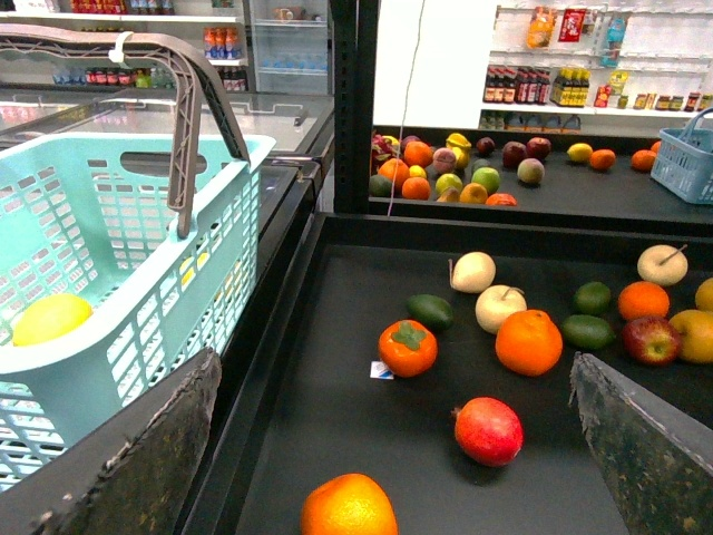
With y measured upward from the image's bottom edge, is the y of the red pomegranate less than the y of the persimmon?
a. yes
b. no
a. yes
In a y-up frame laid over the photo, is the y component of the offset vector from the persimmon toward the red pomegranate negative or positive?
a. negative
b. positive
a. negative
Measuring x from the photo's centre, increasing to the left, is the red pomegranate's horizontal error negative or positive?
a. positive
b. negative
b. negative
